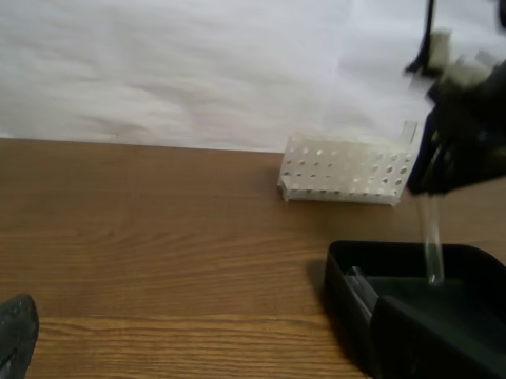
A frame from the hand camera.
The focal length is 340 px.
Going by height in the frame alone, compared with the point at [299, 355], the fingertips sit higher.
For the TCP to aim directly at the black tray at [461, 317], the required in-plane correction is 251 mm to the right and 186 mm down.
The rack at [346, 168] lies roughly 446 mm from the fingertips.
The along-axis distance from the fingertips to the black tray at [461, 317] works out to 180 mm.
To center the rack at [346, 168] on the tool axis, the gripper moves 195 mm to the right and 114 mm down.
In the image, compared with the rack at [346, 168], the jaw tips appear lower.
